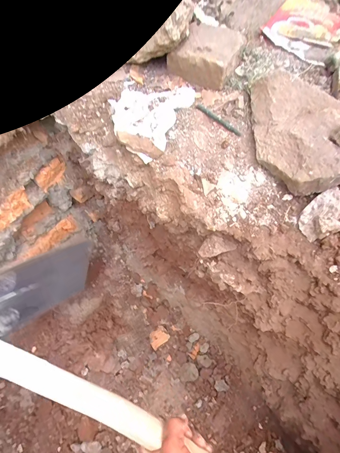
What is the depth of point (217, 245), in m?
0.417
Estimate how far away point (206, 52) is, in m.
0.474
